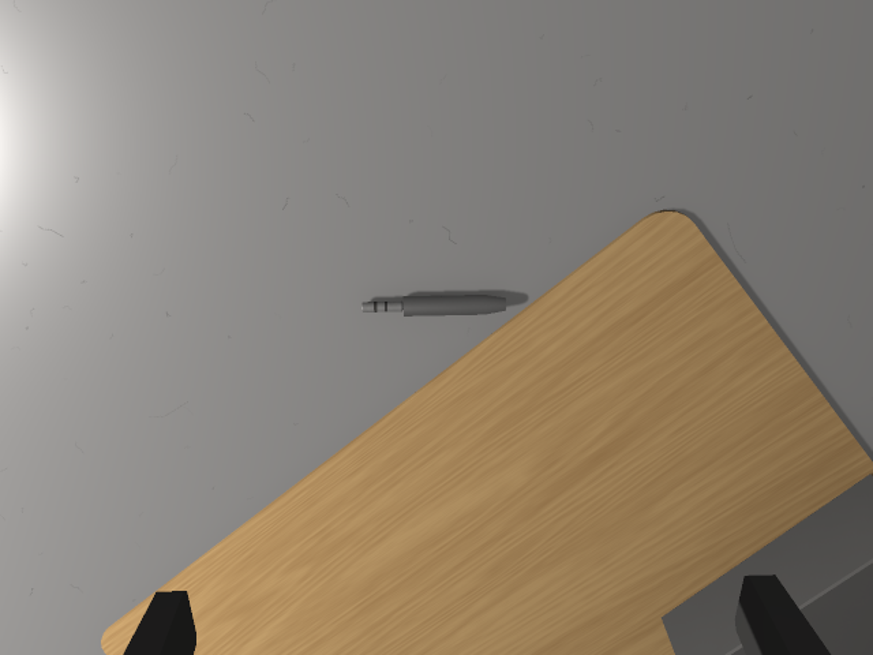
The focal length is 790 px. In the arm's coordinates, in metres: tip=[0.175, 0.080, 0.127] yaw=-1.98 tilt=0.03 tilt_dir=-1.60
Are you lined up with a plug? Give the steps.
Plug: pixel (439, 304)
Where the gripper would land: (432, 263)
Offset right in the image ≈ 0.002 m
Offset up in the image ≈ -0.012 m
Image right, in the arm's axes = (cos(yaw), sin(yaw)) = (cos(-1.98), sin(-1.98)) = (-0.398, -0.917)
Image up, in the arm's axes = (-sin(yaw), cos(yaw)) = (0.917, -0.398)
Move = offset right × image right + offset up × image up = 0.002 × (-0.398, -0.917) + (-0.012) × (0.917, -0.398) = (-0.012, 0.003) m
Target = tip + move = (0.175, 0.080) + (-0.012, 0.003) = (0.163, 0.083) m
Length of the move = √((-0.012)² + 0.003²) = 0.012 m
Lined up (within 0.02 m)? 0.012 < 0.02, so yes
